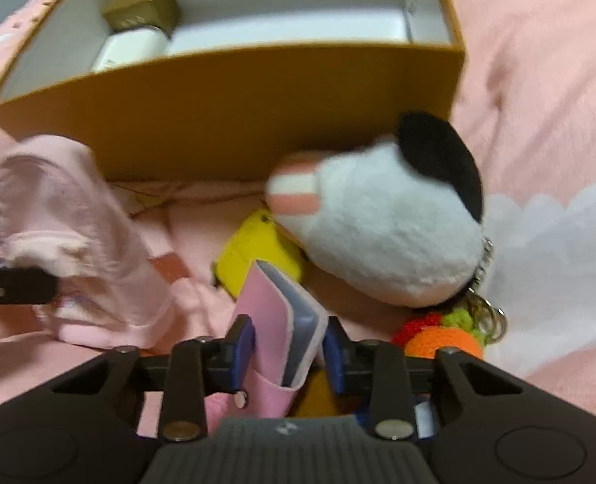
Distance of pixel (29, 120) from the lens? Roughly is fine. 7 inches
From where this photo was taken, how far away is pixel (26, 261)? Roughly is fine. 6 inches
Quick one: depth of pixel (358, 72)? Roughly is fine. 6 inches
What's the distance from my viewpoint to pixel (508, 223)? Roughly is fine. 6 inches
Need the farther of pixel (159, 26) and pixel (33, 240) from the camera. pixel (159, 26)
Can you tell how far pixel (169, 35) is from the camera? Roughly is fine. 12 inches
